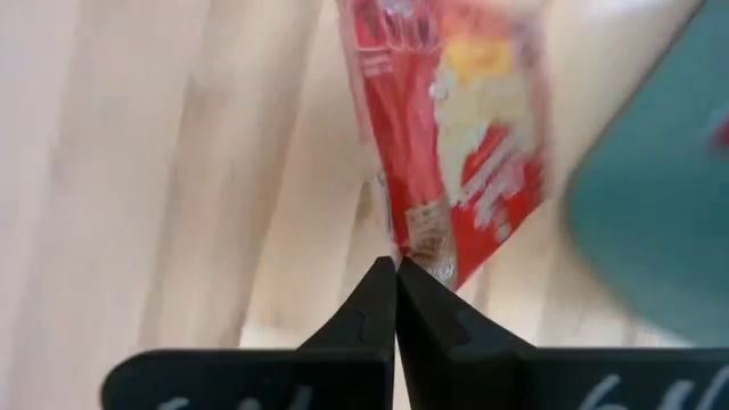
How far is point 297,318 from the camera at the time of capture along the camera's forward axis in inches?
7.10

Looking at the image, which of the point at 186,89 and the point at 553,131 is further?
the point at 553,131

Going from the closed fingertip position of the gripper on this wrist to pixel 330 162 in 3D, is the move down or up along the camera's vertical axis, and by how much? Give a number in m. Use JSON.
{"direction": "up", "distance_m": 0.040}

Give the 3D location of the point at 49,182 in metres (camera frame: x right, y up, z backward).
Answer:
(-0.124, 0.010, -0.145)

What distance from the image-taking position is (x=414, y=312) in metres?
0.076

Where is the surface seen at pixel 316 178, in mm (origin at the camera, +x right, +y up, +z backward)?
(-22, 14, -177)

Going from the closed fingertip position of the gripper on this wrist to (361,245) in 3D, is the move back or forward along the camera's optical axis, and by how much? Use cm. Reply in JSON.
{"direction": "forward", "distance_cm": 7.8}

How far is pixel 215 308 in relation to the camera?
0.551ft

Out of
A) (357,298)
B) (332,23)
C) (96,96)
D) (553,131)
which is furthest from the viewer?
(553,131)

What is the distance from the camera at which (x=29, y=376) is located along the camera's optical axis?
14.8 cm

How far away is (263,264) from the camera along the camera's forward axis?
0.173 meters

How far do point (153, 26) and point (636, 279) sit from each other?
0.948 feet

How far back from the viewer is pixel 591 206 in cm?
21.6

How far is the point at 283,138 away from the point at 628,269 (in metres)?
0.216

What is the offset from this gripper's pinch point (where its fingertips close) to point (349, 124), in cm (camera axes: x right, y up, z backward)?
(-1.7, 5.9, -7.1)

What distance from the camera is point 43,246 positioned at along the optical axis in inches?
5.75

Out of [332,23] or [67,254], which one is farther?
[332,23]

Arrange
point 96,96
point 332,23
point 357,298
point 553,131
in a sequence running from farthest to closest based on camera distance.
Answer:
point 553,131 > point 332,23 > point 96,96 > point 357,298

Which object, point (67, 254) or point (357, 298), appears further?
point (67, 254)

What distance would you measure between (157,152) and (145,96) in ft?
0.077

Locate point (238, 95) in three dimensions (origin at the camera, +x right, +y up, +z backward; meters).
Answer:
(-0.055, 0.050, -0.164)

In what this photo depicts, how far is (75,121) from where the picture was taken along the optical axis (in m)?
0.146

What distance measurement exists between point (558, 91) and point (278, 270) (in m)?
0.189

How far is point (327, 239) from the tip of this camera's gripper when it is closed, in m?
0.077

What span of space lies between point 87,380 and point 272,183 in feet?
0.375

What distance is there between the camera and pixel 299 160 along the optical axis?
6.86 inches

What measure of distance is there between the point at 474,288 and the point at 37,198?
0.210 metres
